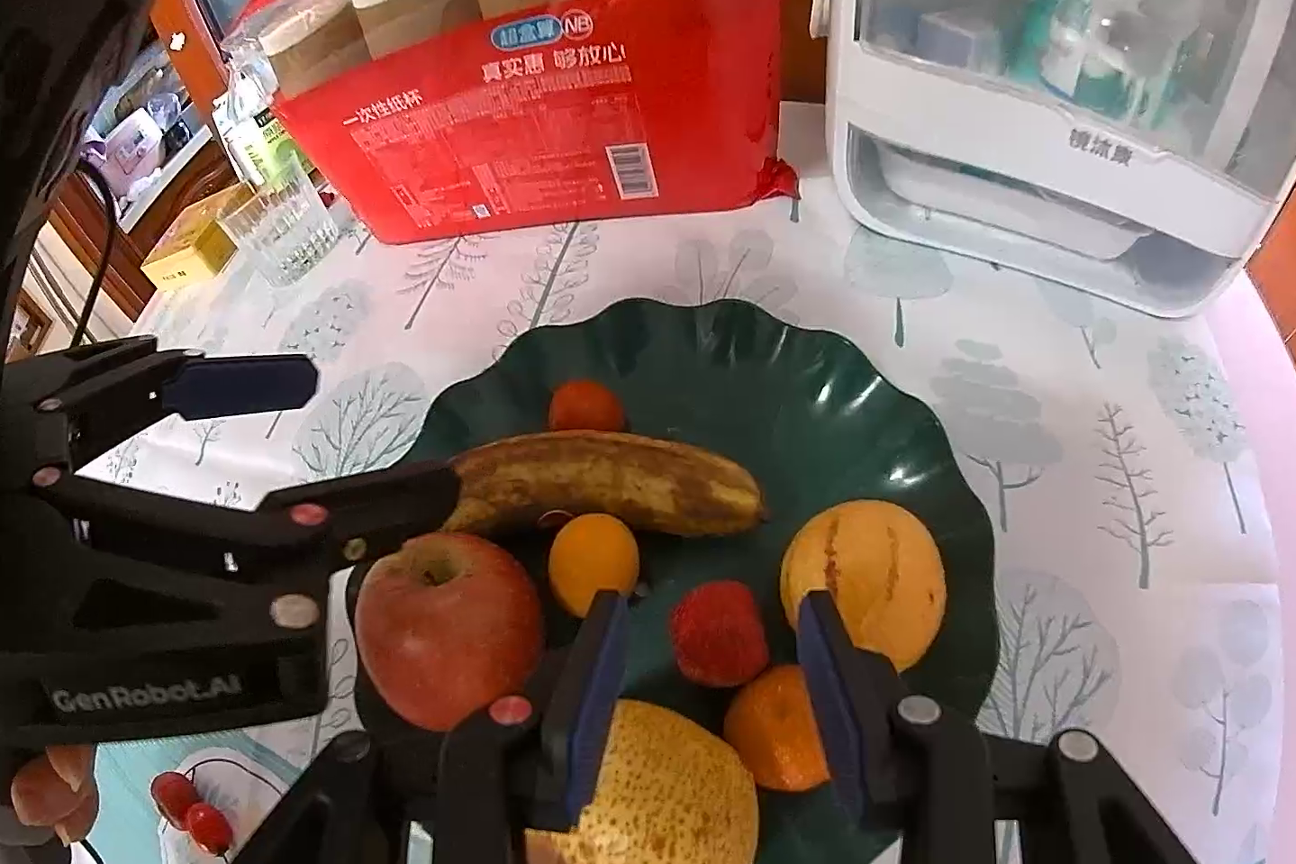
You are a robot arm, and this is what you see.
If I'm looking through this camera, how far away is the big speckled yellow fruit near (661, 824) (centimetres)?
10.3 cm

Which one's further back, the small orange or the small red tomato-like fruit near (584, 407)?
the small red tomato-like fruit

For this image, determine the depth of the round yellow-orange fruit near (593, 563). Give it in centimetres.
16.7 cm

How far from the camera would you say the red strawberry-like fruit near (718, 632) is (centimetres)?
15.5 cm

